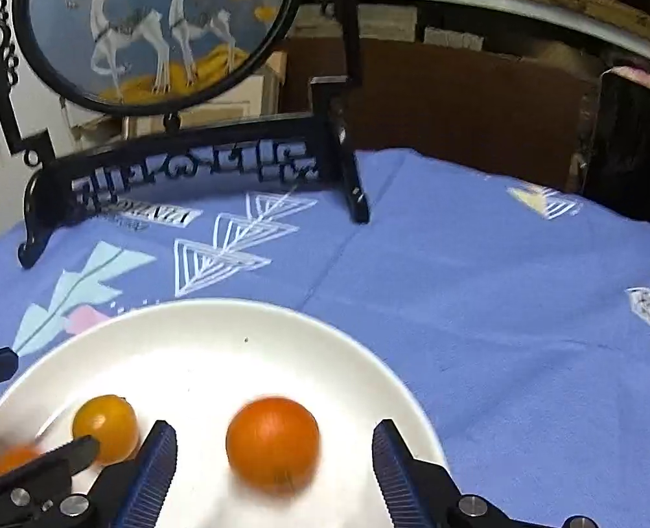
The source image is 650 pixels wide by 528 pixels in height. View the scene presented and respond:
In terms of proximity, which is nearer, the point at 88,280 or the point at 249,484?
the point at 249,484

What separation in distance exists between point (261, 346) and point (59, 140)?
4.453ft

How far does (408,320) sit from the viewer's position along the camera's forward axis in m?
0.280

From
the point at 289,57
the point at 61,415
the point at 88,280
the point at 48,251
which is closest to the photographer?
the point at 61,415

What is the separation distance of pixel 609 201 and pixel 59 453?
112.4 centimetres

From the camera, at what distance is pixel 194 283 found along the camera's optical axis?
0.316 meters

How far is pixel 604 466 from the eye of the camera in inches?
6.77

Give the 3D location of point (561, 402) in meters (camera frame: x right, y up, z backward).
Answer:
(0.155, -0.081, -0.213)

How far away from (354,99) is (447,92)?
0.258 m

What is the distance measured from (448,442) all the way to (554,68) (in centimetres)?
98.3

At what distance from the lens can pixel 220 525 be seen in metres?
0.153

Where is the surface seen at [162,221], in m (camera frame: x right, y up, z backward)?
(-0.175, 0.051, -0.411)

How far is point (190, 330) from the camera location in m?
0.236

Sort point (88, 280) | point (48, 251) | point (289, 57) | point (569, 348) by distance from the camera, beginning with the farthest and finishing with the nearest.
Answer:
point (289, 57) → point (48, 251) → point (88, 280) → point (569, 348)

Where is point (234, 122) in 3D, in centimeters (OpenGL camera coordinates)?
(-9.1, 15.2, -39.9)

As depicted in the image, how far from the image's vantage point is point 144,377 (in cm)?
22.0

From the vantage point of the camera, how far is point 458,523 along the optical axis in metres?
0.069

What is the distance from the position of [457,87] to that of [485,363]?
898mm

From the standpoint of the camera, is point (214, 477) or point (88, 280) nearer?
point (214, 477)

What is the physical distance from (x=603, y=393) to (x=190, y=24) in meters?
0.466

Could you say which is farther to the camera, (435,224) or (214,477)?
(435,224)

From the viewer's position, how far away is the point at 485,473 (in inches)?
7.11

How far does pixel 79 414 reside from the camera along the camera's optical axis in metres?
0.165
